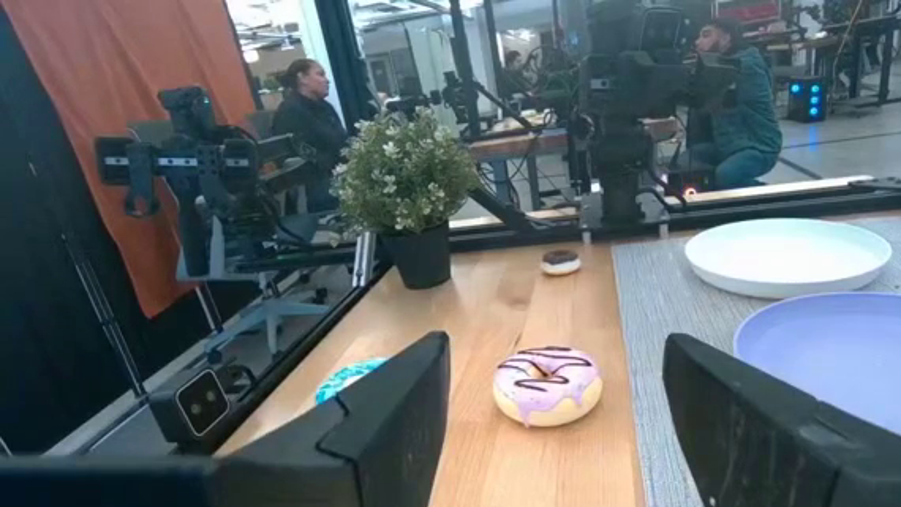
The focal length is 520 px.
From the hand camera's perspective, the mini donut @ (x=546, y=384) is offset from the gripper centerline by 5.6 in down.
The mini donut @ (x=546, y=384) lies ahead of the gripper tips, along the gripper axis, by 9.0 in.
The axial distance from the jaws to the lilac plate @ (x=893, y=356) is 9.4 in.
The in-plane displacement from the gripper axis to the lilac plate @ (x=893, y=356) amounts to 10.9 in right and 5.0 in down.
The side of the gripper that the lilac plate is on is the right.
